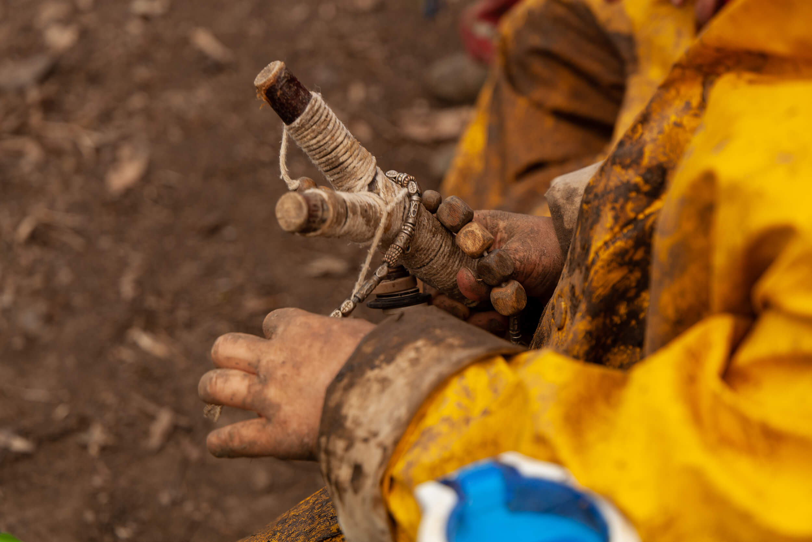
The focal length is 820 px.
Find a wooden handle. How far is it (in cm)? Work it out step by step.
Location: (354, 192)
Opposite edges: (254, 80), (463, 302)
Size in pixels = √((463 − 254)² + (302 − 80)²) = 305 px
True size ≈ 14.0 cm
Depth = focal length × true size ÷ size in pixels = 820 × 14.0 ÷ 305 = 37.6 cm
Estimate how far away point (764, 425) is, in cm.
27.2
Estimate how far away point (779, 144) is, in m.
0.28
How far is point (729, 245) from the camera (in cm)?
28.4
